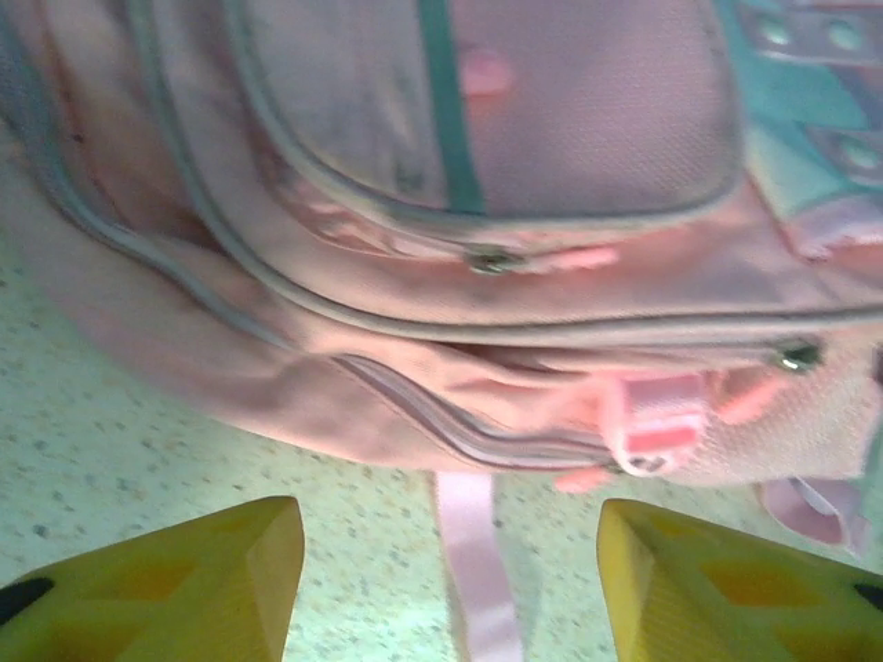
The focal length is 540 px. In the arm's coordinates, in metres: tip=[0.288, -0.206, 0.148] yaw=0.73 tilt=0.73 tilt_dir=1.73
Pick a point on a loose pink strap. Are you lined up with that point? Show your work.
Loose pink strap: at (476, 579)
Where the gripper would land, going straight down: (303, 453)
Error right in the picture: about 0.078 m
Error up in the picture: about -0.059 m
Picture right, in the arm's axes = (cos(yaw), sin(yaw)) = (cos(0.73), sin(0.73)) = (0.745, 0.667)
Picture up, in the arm's axes = (-sin(yaw), cos(yaw)) = (-0.667, 0.745)
Move = error right * picture right + error up * picture up = 0.078 * (0.745, 0.667) + (-0.059) * (-0.667, 0.745) = (0.097, 0.008) m
New position = tip + move = (0.288, -0.206) + (0.097, 0.008) = (0.385, -0.198) m
Length of the move = sqrt(0.097^2 + 0.008^2) = 0.097 m
Lined up (within 0.02 m)? 0.097 >= 0.02, so no
